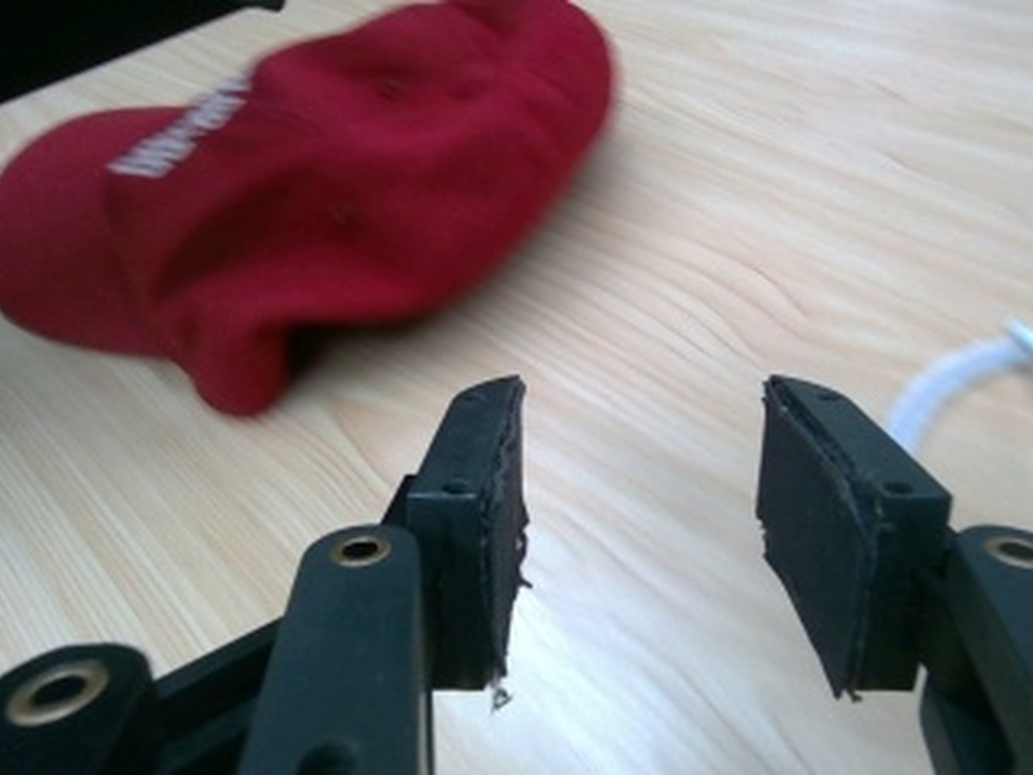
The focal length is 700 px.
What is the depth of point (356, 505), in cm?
19.6
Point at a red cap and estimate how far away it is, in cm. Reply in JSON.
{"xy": [305, 201], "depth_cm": 21.3}
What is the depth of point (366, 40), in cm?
23.4
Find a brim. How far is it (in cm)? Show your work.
Position in the image: (53, 276)
Edge pixels: (67, 339), (82, 117)
Span in pixels = √((82 − 67)² + (339 − 117)²) = 223 px
True span ≈ 8.0 cm
Distance = focal length × true span ÷ span in pixels = 700 × 8.0 ÷ 223 = 25.1 cm
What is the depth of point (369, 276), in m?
0.222
